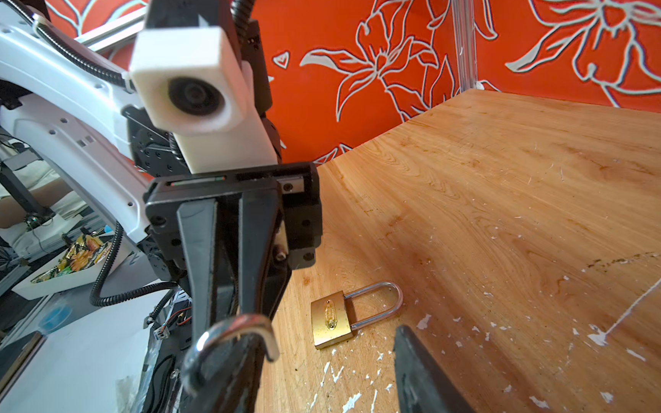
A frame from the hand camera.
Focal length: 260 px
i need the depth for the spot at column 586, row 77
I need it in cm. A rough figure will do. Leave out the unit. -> 49
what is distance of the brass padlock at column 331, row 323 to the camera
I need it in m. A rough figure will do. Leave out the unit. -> 0.31
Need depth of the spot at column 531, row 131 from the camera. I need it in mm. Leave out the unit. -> 474
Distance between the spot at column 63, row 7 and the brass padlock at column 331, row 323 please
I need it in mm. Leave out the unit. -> 735
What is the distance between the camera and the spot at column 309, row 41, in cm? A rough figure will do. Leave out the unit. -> 61
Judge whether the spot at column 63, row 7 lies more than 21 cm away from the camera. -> Yep
